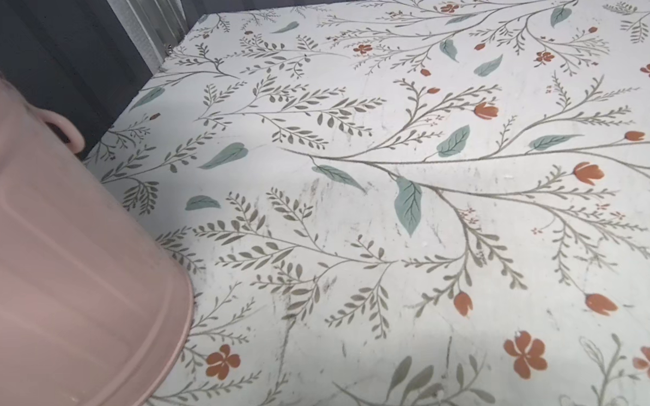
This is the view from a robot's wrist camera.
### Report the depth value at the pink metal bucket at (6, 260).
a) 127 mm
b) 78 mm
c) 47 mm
a

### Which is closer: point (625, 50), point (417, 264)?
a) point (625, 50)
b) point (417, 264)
b

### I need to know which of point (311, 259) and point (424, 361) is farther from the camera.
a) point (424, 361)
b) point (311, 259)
b

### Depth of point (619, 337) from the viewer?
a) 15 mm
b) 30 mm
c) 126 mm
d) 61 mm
c

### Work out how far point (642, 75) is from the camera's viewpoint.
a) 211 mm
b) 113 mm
a

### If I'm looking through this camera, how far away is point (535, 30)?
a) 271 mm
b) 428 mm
a

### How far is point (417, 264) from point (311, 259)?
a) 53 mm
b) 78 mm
a

